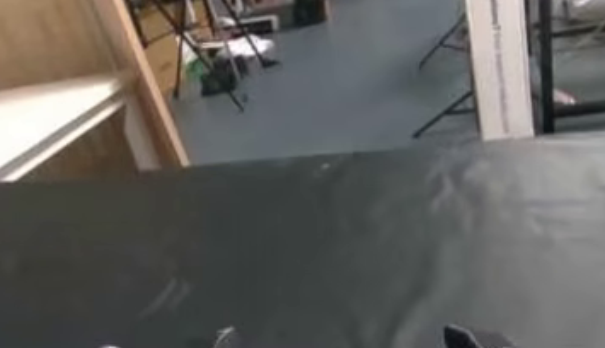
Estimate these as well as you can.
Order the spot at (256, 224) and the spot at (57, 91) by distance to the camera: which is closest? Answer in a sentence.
The spot at (256, 224) sits closer.
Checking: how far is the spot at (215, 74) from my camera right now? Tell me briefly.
12.5 feet.
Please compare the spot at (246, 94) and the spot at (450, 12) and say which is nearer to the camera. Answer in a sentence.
The spot at (246, 94) sits closer.
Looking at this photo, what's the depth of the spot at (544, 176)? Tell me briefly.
1.6 feet from the camera.
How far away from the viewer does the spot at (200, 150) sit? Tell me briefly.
Close to 10.1 feet.
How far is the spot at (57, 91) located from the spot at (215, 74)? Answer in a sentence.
It's about 8.1 feet.
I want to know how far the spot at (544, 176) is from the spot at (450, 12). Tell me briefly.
13.7 feet
